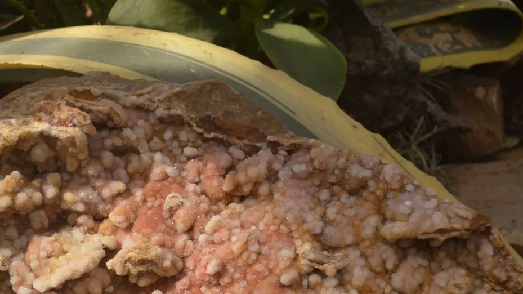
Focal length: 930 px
What's the camera's distance to the spot at <363, 214> (cm)?
32.2 cm

Tell me how far into the scene the brown rock in background at pixel <477, 115> sits, measured from the camera. I need it in cm.
50.8 cm

Let me know whether the quartz crystal plate specimen is farther from the camera than 70 cm. Answer yes or no.
no

